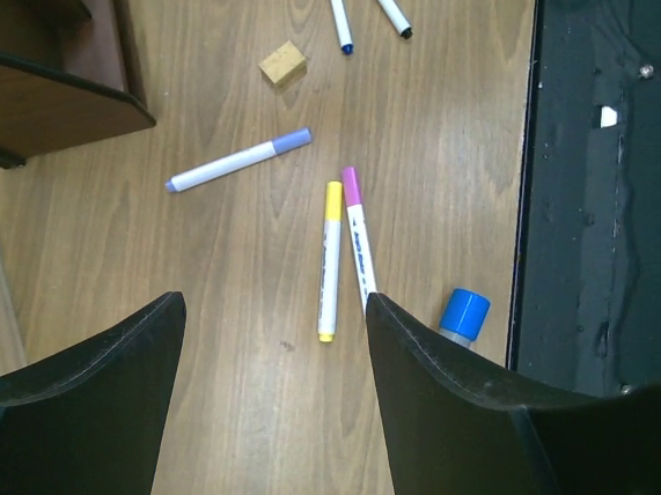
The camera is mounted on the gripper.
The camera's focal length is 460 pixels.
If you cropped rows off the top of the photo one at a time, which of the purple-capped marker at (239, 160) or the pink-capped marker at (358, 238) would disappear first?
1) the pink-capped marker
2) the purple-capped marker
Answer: 2) the purple-capped marker
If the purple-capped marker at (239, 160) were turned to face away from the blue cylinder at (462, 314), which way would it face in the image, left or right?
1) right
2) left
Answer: 2) left
